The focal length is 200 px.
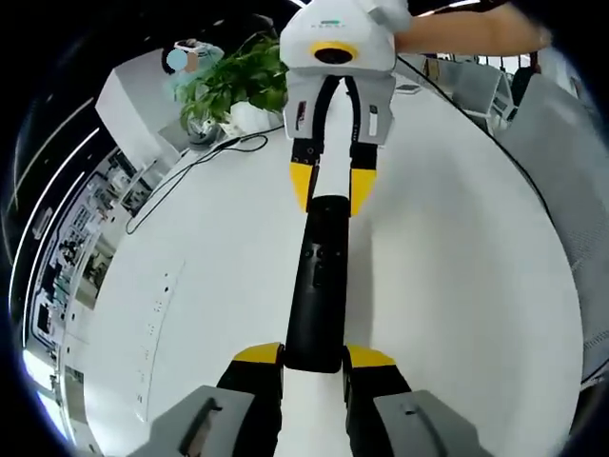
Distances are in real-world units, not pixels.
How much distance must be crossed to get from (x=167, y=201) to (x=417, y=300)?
2.166 ft

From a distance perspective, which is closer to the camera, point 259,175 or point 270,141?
point 259,175

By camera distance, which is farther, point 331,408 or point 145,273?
point 145,273

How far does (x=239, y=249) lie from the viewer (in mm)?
259

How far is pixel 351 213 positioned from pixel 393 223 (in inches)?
2.78

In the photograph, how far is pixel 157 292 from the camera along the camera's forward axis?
267 mm

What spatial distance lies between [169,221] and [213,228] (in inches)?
8.23

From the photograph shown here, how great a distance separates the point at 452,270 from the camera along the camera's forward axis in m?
0.162

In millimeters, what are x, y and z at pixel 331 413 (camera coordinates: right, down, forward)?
(13, 140, 123)

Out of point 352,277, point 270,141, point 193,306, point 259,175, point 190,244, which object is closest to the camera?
point 352,277

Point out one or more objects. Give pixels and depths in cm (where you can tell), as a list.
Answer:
- white table (457, 287): 15.2 cm
- mesh chair (572, 133)
- potted green plant (232, 82): 35.0 cm
- black cable (181, 171)
- long black remote control (320, 281): 13.0 cm

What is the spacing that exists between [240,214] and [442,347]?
0.319m

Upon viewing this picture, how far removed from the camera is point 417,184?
0.236 meters

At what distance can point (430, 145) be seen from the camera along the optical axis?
0.912ft

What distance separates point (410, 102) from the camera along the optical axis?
415 mm

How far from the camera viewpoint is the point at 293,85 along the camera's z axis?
13.1cm

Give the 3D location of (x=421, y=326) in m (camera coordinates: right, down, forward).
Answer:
(0.090, 0.070, 0.146)

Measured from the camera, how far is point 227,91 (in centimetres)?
35.1
